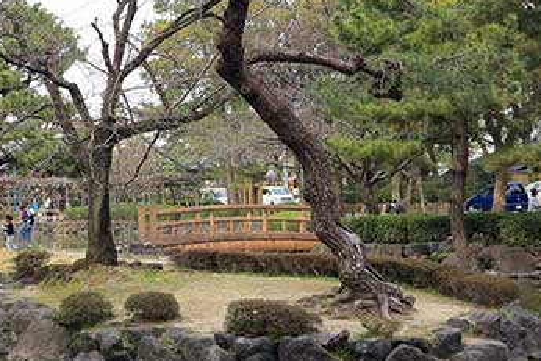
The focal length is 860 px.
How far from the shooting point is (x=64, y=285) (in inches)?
522

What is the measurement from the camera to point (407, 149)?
18.9m

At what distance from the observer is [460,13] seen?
61.8 ft

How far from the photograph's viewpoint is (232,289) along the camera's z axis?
12575 mm

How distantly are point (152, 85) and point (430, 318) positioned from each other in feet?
20.1

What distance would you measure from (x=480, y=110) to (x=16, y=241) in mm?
12573

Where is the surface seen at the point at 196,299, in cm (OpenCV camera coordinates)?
(-104, 166, 1190)

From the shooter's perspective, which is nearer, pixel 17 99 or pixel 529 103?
pixel 17 99

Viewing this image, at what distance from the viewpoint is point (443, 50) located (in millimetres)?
16992

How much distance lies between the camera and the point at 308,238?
17.7m

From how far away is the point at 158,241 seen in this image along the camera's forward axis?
61.2 ft

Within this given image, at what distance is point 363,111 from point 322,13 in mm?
8087

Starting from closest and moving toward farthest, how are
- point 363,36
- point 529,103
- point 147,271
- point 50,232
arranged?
point 147,271 < point 363,36 < point 529,103 < point 50,232

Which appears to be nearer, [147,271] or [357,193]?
[147,271]

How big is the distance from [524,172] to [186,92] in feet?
75.9

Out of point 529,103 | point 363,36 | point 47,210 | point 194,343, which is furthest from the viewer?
point 47,210

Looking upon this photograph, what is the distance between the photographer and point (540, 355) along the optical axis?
35.0ft

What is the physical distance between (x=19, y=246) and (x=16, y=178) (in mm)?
4663

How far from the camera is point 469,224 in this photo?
22.8 metres

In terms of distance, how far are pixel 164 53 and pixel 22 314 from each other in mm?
14914

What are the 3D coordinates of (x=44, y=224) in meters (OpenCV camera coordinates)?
(-7.34, 1.42, 27.14)

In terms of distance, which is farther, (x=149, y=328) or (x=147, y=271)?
(x=147, y=271)

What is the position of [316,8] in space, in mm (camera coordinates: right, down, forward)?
(1304, -5103, 26122)
